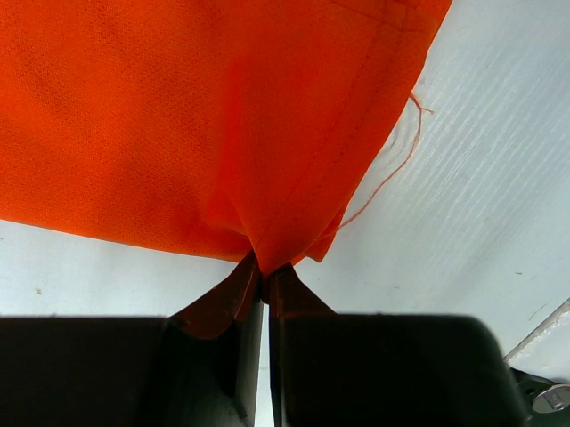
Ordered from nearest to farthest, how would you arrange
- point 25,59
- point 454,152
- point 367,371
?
point 367,371 → point 25,59 → point 454,152

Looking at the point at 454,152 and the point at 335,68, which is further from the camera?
the point at 454,152

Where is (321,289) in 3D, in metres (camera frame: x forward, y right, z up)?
(0.180, 0.021, -0.036)

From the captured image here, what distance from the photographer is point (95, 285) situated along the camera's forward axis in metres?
0.17

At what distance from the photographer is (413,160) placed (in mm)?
147

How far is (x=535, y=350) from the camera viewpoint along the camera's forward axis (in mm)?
213

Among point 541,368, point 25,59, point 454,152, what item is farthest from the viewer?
point 541,368

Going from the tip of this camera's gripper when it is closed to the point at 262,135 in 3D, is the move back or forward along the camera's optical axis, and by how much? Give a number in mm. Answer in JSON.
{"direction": "back", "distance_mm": 22}

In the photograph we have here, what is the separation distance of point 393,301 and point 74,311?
168mm

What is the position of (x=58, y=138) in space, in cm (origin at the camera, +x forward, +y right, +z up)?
(13.0, -8.4, 3.0)

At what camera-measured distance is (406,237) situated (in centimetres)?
16.6

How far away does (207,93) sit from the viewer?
0.12m

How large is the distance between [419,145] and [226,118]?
0.259 feet

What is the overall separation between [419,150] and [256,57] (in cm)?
7.6

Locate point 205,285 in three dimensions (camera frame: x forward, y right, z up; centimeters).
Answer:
(17.4, -3.8, -3.3)

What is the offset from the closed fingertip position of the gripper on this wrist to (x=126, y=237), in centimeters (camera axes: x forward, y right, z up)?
(0.2, -6.2, 0.9)

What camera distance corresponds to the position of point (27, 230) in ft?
0.50

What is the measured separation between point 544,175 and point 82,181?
0.20 m

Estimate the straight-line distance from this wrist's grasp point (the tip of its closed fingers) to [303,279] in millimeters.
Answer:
34

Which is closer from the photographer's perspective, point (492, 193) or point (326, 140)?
point (326, 140)

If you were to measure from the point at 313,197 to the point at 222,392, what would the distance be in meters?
0.08

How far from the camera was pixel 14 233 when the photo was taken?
154mm

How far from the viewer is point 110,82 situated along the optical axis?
122 millimetres

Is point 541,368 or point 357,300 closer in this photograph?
point 357,300

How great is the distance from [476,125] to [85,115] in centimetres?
15.2

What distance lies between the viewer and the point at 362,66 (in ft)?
0.39

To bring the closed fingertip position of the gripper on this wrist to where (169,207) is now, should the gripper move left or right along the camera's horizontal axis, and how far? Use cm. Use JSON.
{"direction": "left", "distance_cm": 4.0}
